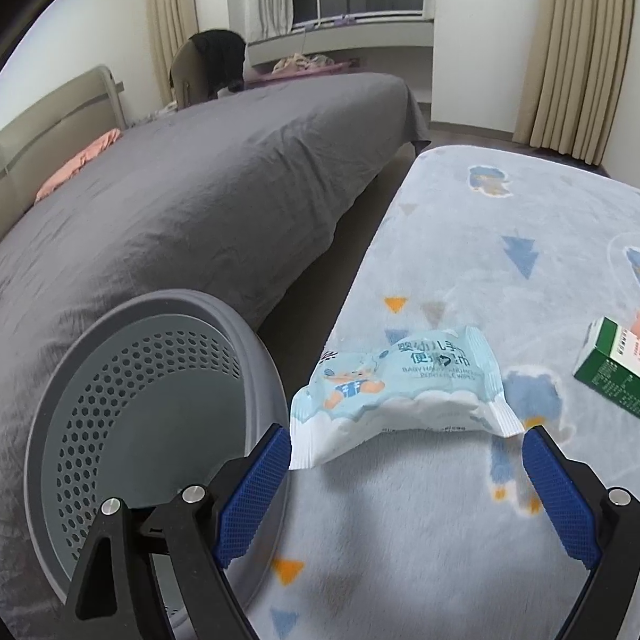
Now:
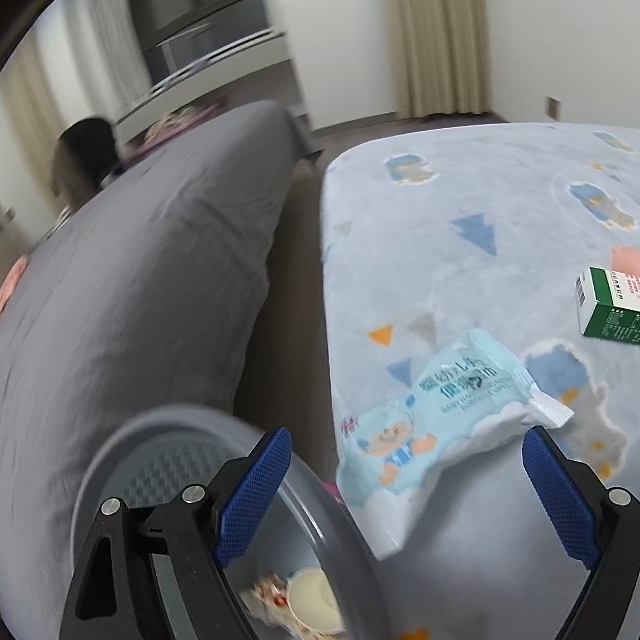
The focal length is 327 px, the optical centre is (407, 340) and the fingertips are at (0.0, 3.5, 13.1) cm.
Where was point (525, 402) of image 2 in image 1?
[483, 400]
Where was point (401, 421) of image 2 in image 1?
[369, 368]
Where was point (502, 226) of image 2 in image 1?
[546, 257]
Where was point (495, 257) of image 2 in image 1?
[526, 280]
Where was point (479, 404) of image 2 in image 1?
[437, 379]
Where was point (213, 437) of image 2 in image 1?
[222, 330]
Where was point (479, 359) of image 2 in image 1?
[461, 348]
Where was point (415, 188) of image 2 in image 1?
[485, 199]
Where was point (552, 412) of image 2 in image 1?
[504, 421]
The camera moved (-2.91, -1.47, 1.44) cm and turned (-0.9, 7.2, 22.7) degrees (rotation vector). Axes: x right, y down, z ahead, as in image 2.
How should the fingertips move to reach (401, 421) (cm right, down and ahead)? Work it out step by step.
Same point in image 1: (369, 368)
Lens distortion: small
Without the rotation = (369, 368) rotated by (0.9, -7.2, -22.7) degrees = (341, 384)
Shift in x = 341 - 401 = -60 px
Pixels from centre = 341 - 407 = -66 px
Depth = (focal length × move right - pixels from centre × move ahead) / shift = (327 × (-2.91) - (-66) × 1.44) / (-60) = (-951.57 - (-95.04)) / (-60) = -856.53 / (-60) = 14.3 cm
Right of the camera = (x - centre x) × depth / focal length = (401 - 407) × 14.3 / 327 = -0.3 cm
Down from the camera = (y - centre y) × depth / focal length = (421 - 340) × 14.3 / 327 = 3.5 cm
From the fingertips = (right, down, depth) - fingertips = (-0.3, 3.5, 14.3) - (0.0, 3.5, 13.1) = (-0.3, 0.0, 1.2) cm
Between the fingers? maybe
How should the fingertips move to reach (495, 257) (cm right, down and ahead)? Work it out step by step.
Same point in image 1: (526, 280)
Lens distortion: small
Without the rotation = (526, 280) rotated by (0.9, -7.2, -22.7) degrees = (451, 244)
Shift in x = 451 - 495 = -44 px
Pixels from centre = 451 - 407 = 44 px
Depth = (focal length × move right - pixels from centre × move ahead) / shift = (327 × (-2.91) - 44 × 1.44) / (-44) = (-951.57 - 63.36) / (-44) = -1014.93 / (-44) = 23.1 cm
Right of the camera ≈ 6.5 cm
Down from the camera ≈ -6.2 cm
From the fingertips = (right, down, depth) - fingertips = (6.5, -6.2, 23.1) - (0.0, 3.5, 13.1) = (6.5, -9.7, 10.0) cm
Between the fingers? no
